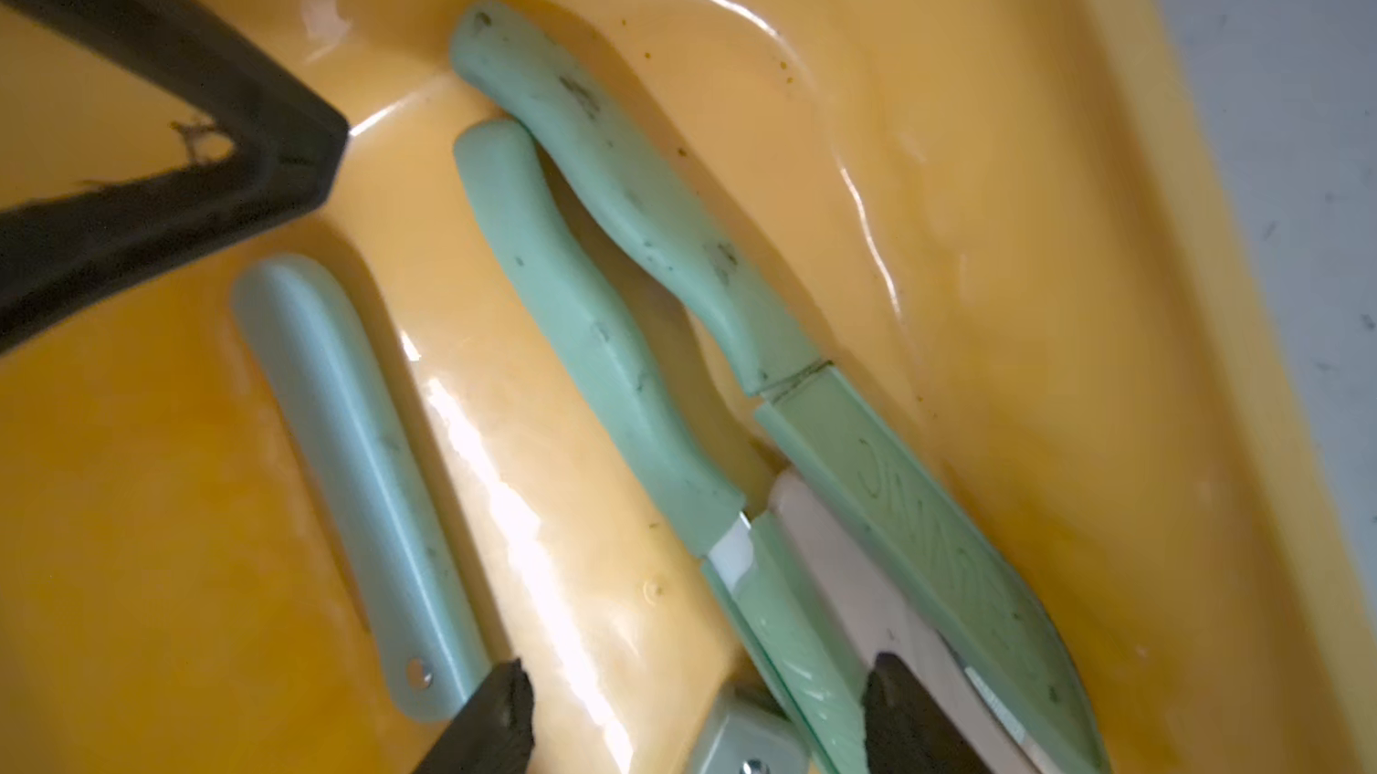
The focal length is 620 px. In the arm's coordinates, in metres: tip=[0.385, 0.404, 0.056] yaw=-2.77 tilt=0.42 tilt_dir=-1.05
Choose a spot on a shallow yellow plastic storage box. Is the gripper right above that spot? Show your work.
Shallow yellow plastic storage box: pixel (121, 560)
Spot straight below the gripper: (702, 601)
Offset right in the image ~ -0.097 m
Offset up in the image ~ 0.015 m
Image right, in the arm's axes = (cos(yaw), sin(yaw)) = (cos(-2.77), sin(-2.77)) = (-0.932, -0.363)
Image up, in the arm's axes = (-sin(yaw), cos(yaw)) = (0.363, -0.932)
Move = offset right * image right + offset up * image up = -0.097 * (-0.932, -0.363) + 0.015 * (0.363, -0.932) = (0.096, 0.021) m
New position = tip + move = (0.385, 0.404) + (0.096, 0.021) = (0.481, 0.425) m
Distance to move = sqrt(0.096**2 + 0.021**2) = 0.098 m
Lined up (within 0.02 m)? 0.098 >= 0.02, so no
